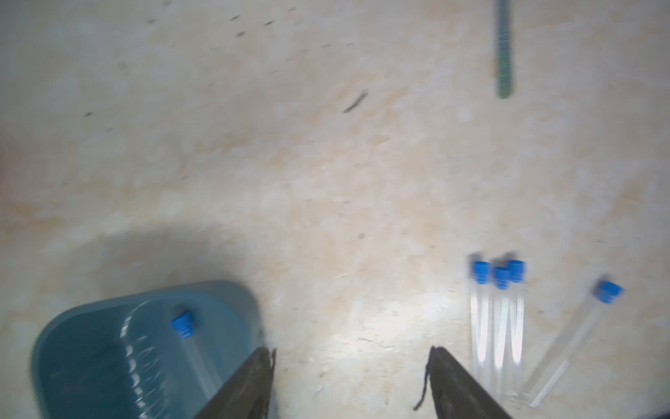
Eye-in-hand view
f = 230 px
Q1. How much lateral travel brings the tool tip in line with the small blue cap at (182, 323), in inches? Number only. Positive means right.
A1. -6.1

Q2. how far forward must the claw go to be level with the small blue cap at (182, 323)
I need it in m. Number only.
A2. 0.097

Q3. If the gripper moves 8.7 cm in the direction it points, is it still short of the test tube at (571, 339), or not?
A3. yes

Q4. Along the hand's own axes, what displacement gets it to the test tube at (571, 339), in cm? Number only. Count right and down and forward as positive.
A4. (25.7, 14.1, 11.6)

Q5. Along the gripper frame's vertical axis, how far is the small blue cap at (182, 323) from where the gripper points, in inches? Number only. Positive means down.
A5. 3.7

